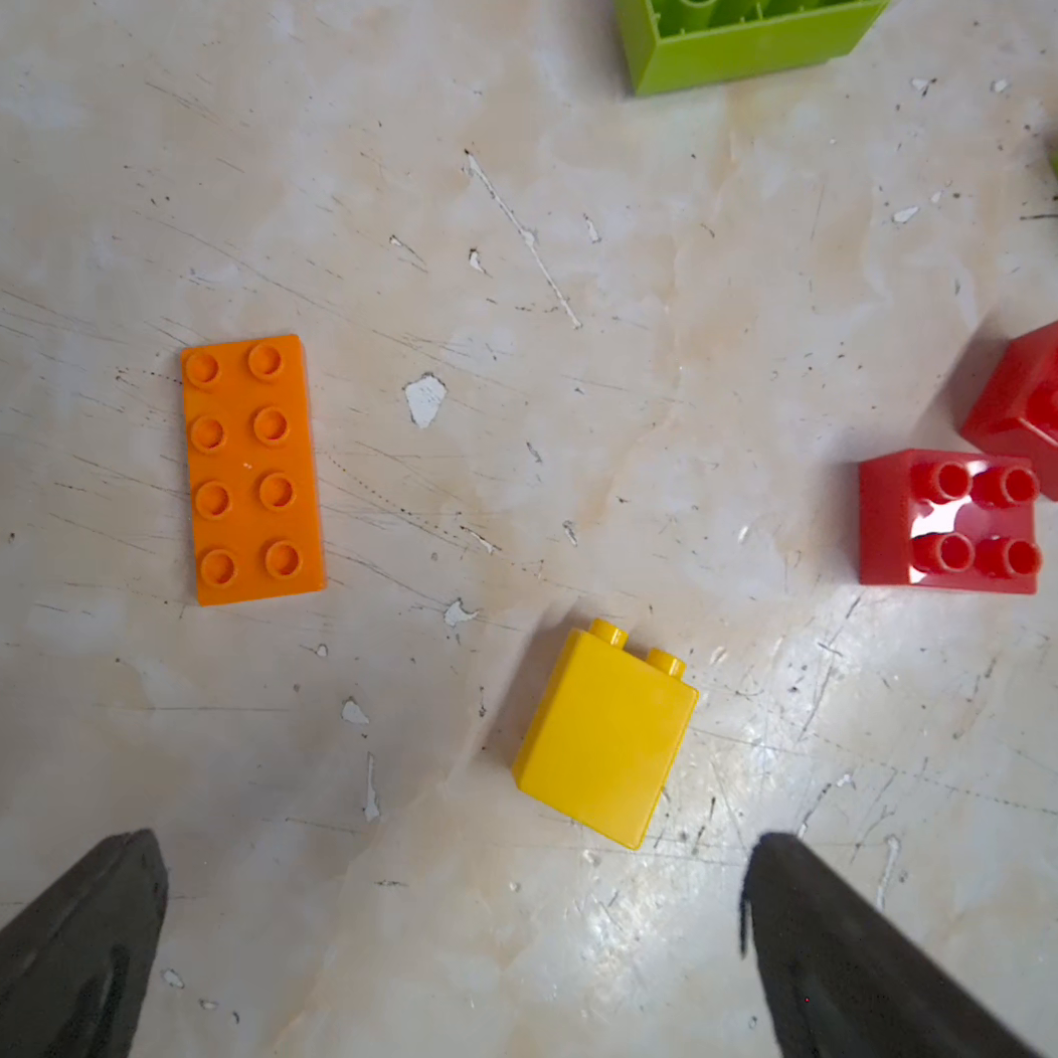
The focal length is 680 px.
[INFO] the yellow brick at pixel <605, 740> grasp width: 3.4 centimetres
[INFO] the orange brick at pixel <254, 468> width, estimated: 3.2 centimetres
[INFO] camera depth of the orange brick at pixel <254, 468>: 17.3 centimetres
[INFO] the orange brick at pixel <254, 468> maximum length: 6.3 centimetres
